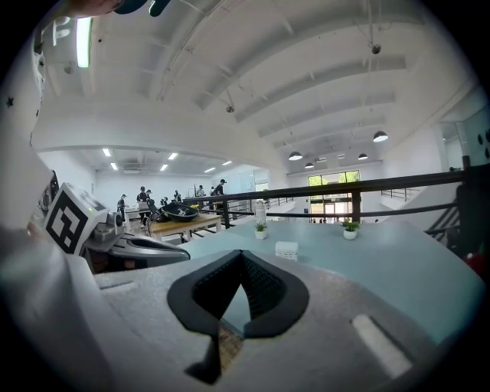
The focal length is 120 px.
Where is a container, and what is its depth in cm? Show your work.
Location: (286, 249)
Edges: (274, 250), (297, 251)
Size in pixels = √((297 - 274)² + (251 - 250)²) = 23 px
Physical size ≈ 7.0 cm
Distance = focal length · physical size / size in pixels = 120 · 7.0 / 23 = 36.5 cm
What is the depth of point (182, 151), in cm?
260.5
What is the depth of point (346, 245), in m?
0.37
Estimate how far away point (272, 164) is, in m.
5.35
